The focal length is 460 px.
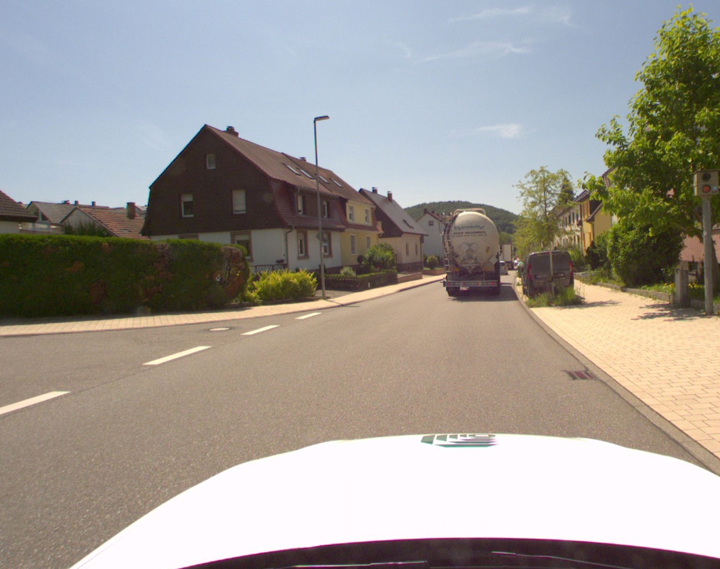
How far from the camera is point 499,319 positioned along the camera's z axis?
40.0 ft

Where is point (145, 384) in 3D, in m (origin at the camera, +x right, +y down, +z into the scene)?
(-2.73, 1.29, 6.85)

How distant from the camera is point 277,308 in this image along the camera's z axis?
1737 cm

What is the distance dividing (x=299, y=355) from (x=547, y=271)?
1128cm

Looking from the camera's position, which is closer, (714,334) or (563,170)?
(714,334)

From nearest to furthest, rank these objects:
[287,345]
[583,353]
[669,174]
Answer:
[583,353] → [287,345] → [669,174]

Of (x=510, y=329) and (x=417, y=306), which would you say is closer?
(x=510, y=329)

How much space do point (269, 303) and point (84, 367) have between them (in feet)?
35.2

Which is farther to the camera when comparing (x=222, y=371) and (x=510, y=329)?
(x=510, y=329)

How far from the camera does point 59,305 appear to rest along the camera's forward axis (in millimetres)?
15361

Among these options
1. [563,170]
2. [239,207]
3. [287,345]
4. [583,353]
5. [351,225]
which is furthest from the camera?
[351,225]

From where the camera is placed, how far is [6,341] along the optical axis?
464 inches

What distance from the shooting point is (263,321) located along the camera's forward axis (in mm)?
13853

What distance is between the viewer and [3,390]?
698cm

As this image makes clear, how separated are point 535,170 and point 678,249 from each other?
6.00m

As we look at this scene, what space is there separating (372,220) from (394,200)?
21.9 metres

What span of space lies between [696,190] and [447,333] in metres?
6.49

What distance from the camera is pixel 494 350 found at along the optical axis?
777 centimetres

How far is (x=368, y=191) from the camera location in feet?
175

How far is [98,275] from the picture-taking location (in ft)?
51.2

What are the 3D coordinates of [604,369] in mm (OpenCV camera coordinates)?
(3339, 1166, 5759)

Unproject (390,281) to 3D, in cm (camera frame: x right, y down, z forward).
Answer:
(238, -22, 3240)

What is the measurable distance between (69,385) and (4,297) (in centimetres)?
953
